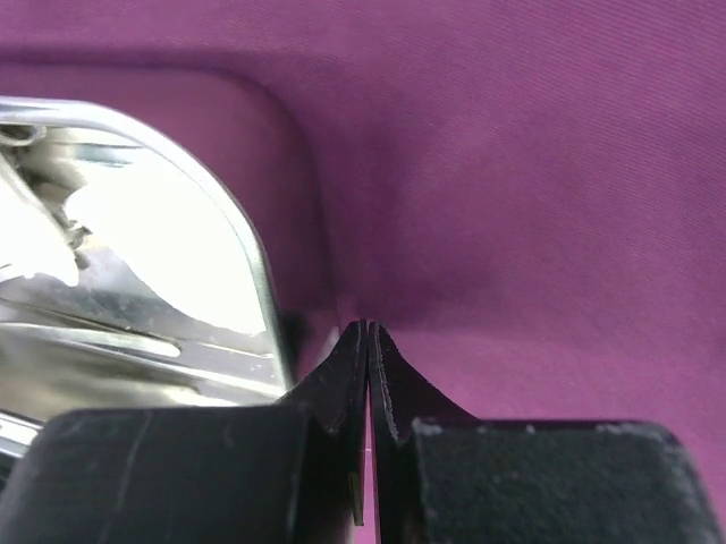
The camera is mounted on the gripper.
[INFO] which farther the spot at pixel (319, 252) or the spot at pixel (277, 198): The spot at pixel (319, 252).
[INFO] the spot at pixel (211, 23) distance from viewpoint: 10.4 cm.
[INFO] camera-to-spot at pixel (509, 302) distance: 13.4 cm.
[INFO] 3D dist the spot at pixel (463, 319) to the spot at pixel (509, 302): 1.7 cm.
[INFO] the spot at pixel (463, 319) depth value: 14.4 cm.
